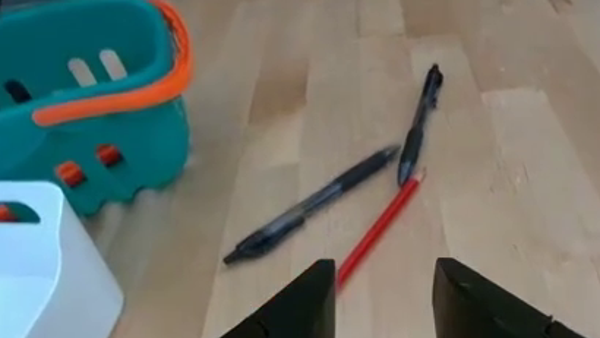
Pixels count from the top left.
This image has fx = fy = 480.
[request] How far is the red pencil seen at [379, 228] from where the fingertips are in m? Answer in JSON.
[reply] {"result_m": 0.18}
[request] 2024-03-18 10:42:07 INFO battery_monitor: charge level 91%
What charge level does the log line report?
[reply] 91%
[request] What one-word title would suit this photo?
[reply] Stationery
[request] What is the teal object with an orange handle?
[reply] It is a small plastic basket.
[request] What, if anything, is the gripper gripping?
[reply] Nothing, its jaws are open
